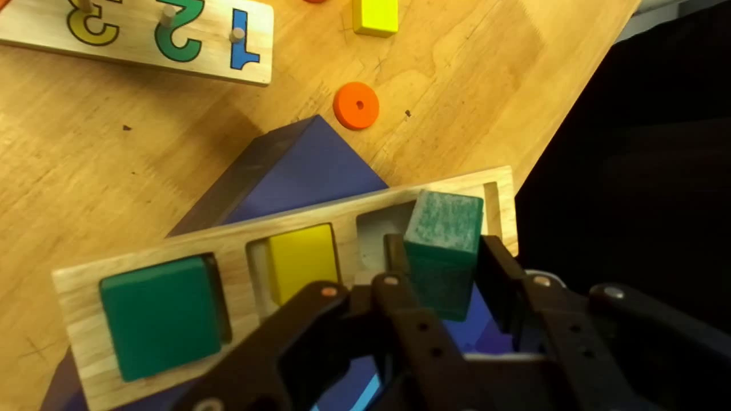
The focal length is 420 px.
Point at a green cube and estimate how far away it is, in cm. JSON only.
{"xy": [442, 228], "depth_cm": 15.6}
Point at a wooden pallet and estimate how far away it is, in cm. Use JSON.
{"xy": [235, 285], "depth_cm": 15.3}
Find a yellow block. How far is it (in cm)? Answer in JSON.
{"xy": [302, 260], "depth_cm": 16.4}
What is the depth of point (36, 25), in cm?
22.7
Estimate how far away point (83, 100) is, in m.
0.249
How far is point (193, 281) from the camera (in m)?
0.138
